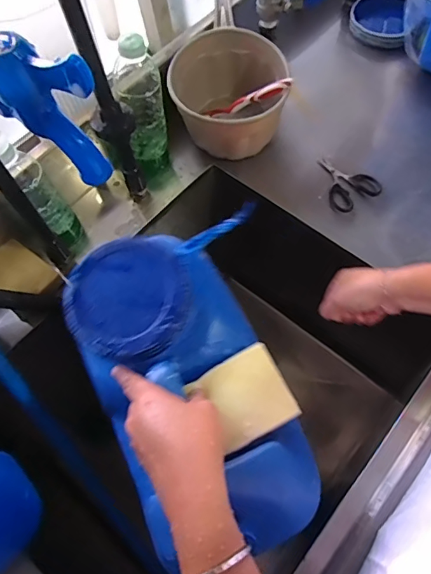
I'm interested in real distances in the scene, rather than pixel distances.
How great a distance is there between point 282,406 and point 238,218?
207 millimetres

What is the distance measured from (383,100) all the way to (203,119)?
13.79 inches

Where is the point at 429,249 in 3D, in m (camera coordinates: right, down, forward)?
(0.295, -0.051, 0.614)

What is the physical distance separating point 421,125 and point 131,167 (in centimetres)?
45.5

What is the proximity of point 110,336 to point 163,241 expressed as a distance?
116 mm

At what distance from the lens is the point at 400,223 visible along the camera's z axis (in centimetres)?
63.3

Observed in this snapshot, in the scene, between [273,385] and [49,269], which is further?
[49,269]

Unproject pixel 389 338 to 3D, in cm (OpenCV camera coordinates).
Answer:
(29.1, 8.6, 74.7)

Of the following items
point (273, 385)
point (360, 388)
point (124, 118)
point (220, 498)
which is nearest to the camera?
point (220, 498)

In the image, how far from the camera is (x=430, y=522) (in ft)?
1.011

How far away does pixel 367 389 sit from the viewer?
34.62 inches

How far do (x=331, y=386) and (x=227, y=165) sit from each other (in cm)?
48.4

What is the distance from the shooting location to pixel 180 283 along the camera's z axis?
43.7 centimetres

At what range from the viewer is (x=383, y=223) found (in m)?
0.635

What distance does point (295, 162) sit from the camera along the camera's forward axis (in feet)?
2.322

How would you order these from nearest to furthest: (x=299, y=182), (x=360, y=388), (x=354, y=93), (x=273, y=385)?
(x=273, y=385)
(x=299, y=182)
(x=354, y=93)
(x=360, y=388)

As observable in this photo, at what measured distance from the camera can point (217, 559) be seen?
0.307 metres

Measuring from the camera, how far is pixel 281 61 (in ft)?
2.131

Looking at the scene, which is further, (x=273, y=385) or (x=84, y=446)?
(x=84, y=446)

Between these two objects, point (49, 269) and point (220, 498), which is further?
point (49, 269)

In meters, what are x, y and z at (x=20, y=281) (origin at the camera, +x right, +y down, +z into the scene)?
(-0.256, -0.007, 0.619)

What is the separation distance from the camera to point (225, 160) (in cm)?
70.7

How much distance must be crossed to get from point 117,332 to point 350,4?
0.783m
